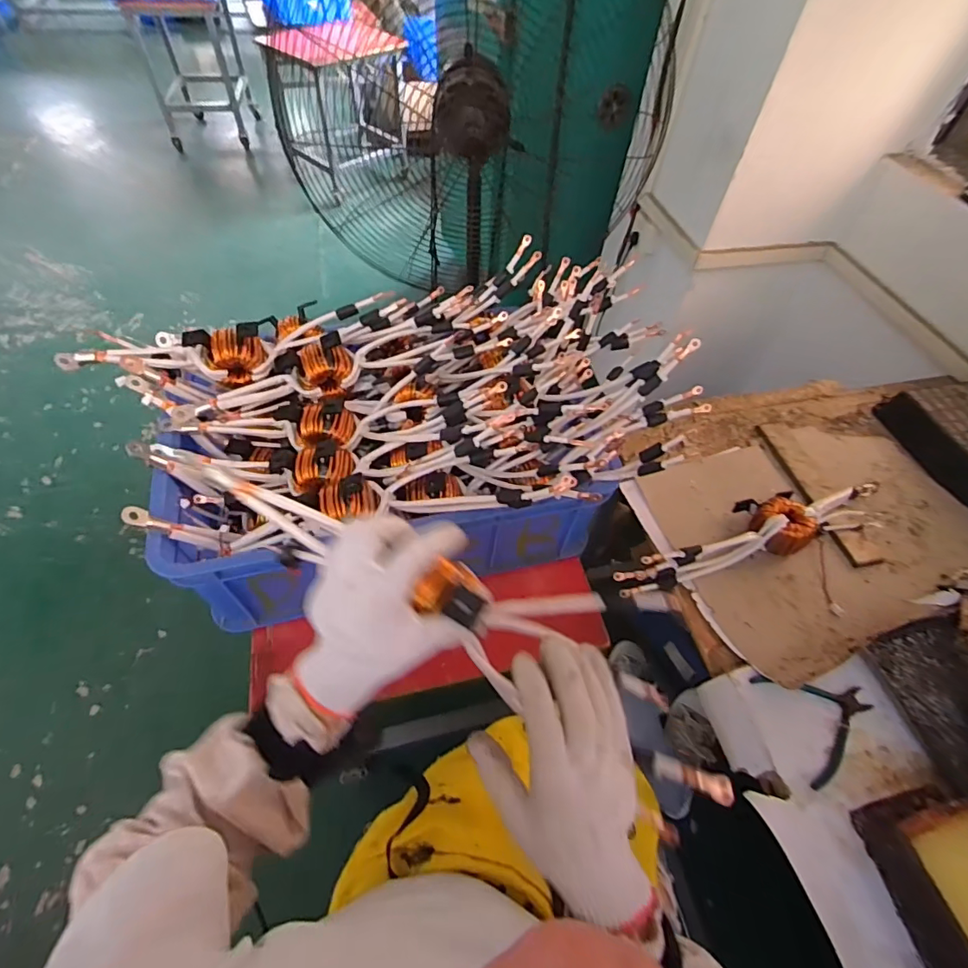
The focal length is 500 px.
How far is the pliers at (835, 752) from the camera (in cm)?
63.0
